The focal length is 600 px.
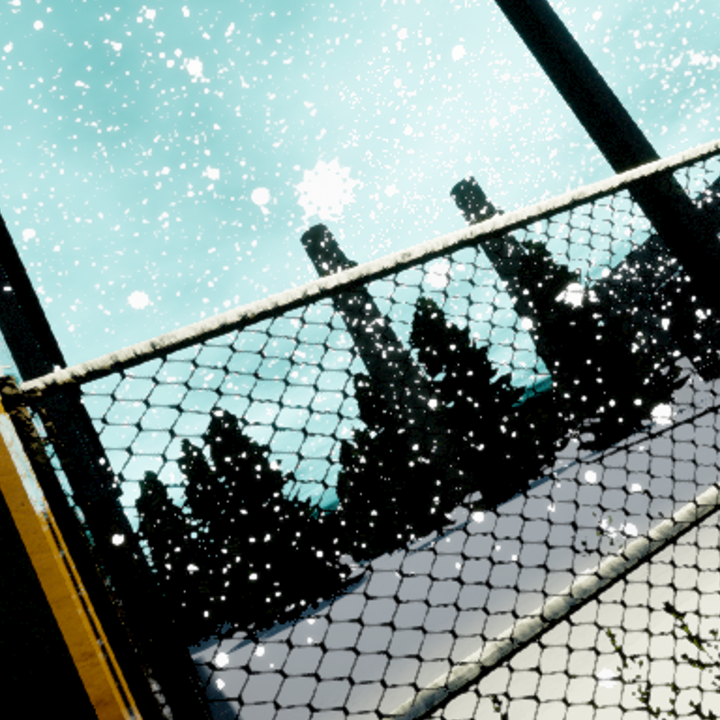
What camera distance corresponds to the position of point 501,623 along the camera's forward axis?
29.0 feet

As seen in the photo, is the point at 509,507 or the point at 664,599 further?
the point at 509,507

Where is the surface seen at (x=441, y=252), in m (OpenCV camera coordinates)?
(0.37, -0.47, 2.82)

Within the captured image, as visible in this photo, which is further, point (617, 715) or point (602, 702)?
point (602, 702)

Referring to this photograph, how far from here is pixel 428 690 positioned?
1.97 m

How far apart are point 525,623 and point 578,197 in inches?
84.0

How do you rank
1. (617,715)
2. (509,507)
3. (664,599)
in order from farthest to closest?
(509,507) → (664,599) → (617,715)

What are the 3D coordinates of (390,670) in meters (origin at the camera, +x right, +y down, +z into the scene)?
(0.52, 5.25, 9.58)

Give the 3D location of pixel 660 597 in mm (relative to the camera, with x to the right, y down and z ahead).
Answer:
(3332, 2656, 6468)

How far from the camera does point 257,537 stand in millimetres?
38467

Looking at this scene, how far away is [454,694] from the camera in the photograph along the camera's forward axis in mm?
1995

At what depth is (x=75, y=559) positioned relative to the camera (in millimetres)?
1850

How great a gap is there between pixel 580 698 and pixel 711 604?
1.52m

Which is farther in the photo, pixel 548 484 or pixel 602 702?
pixel 548 484

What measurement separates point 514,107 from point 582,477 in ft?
59.3

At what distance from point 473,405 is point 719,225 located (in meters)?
52.4

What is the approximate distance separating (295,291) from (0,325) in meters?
11.5

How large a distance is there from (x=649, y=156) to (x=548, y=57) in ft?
3.13

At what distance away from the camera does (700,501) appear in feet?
8.64

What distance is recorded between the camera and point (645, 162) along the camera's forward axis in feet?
12.7

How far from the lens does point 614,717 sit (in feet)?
13.4

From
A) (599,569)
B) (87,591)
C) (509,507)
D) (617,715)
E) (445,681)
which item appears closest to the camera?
(87,591)

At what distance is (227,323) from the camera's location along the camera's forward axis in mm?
2361
